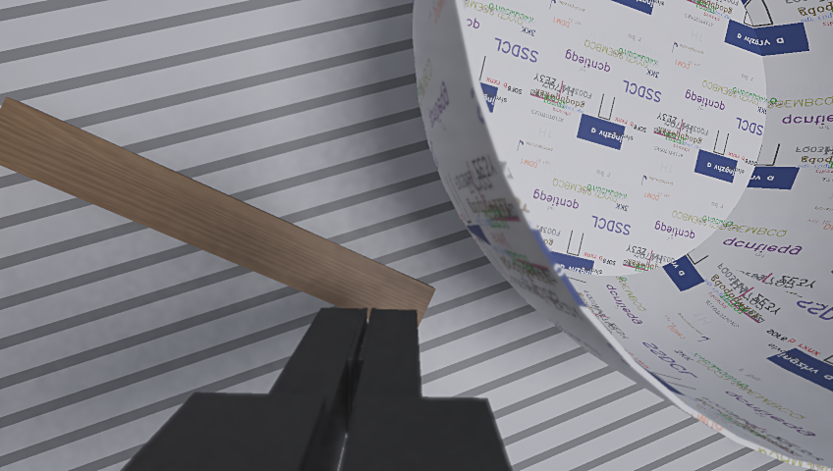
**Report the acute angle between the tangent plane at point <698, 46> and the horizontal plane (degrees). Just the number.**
0

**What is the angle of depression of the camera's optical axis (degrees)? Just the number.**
79

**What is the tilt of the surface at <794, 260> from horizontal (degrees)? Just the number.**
66

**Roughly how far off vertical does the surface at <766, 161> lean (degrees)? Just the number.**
32

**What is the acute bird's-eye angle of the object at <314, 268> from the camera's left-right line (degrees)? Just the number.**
25

